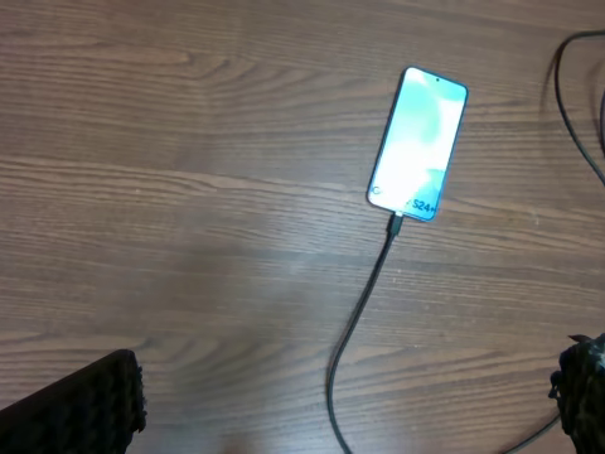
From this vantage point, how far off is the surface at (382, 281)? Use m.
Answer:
Around 0.423 m.
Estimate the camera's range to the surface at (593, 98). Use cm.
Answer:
The surface at (593, 98) sits about 45.6 cm away.
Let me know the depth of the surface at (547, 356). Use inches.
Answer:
I'd estimate 16.9 in.
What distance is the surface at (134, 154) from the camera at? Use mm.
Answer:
That's 416 mm.
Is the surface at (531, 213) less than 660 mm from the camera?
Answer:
Yes
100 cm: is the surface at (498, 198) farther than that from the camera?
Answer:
No
